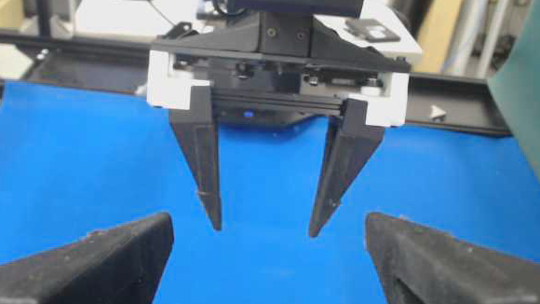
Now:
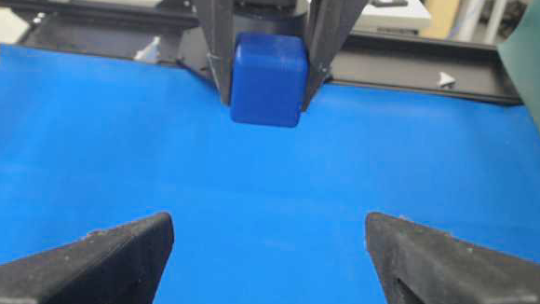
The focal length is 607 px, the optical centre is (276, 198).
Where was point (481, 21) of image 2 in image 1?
[474, 55]
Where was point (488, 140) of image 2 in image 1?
[479, 171]
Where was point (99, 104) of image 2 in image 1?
[100, 138]
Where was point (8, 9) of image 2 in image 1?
[13, 46]
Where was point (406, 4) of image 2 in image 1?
[398, 39]
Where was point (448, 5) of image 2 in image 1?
[441, 39]
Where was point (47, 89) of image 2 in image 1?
[50, 123]
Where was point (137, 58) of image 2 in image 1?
[137, 93]
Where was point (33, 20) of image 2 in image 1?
[36, 57]
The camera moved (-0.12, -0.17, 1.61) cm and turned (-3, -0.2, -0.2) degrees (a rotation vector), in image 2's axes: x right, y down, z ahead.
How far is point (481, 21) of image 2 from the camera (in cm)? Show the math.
Match in image 1: (474, 55)
Lens distortion: small
Corrected for the turn = (474, 55) rotated by (3, 0.2, 0.2) degrees = (480, 22)
Disparity in x = 480 − 481 = -1 px, too small to triangulate
Depth ≈ 340.5 cm
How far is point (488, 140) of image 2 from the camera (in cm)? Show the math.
Match in image 1: (479, 171)
Lens distortion: small
Corrected for the turn = (479, 171) rotated by (3, 0.2, 0.2) degrees = (482, 140)
Disparity in x = 482 − 488 = -6 px, too small to triangulate
Depth ≈ 74.6 cm
